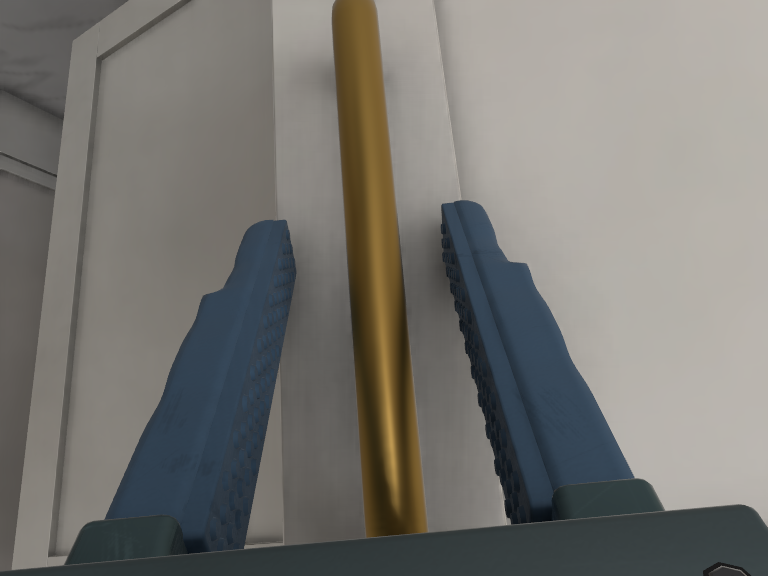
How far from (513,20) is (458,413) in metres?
0.135

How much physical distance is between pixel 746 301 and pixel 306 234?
124 millimetres

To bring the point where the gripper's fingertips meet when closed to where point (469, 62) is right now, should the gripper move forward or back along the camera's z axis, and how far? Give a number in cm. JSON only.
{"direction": "forward", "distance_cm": 3.4}

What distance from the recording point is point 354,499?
152 mm

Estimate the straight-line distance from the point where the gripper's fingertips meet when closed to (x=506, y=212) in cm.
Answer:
4.5

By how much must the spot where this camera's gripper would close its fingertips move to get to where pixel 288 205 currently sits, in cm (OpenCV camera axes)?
(-2.4, -1.1, 1.3)

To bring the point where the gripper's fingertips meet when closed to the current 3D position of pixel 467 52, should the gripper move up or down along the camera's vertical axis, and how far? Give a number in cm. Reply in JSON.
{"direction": "up", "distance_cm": 6.5}

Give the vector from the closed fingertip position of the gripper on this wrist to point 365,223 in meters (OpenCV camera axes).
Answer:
(0.001, 0.000, -0.037)

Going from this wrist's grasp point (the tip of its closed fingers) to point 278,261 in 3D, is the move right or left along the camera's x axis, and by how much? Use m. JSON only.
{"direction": "left", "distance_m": 0.020}

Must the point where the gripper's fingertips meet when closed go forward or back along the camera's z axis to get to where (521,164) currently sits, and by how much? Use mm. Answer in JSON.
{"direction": "forward", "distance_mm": 20}

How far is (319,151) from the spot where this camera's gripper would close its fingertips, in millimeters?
37

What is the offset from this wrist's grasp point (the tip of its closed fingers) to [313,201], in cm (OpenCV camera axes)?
(-1.6, -1.2, 1.3)

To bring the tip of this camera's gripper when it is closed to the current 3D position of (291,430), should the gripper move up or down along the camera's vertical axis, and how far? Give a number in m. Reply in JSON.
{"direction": "down", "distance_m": 0.050}

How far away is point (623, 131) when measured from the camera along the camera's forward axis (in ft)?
0.621

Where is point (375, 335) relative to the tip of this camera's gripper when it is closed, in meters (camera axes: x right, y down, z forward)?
(0.003, 0.023, -0.046)

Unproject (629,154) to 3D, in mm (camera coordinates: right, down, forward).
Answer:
(75, -41, 186)

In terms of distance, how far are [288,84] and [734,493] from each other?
17.1 centimetres

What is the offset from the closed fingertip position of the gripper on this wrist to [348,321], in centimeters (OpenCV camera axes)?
(-0.5, 2.3, 0.0)

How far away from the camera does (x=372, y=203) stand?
13.2 centimetres

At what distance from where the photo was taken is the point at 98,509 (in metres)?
0.520
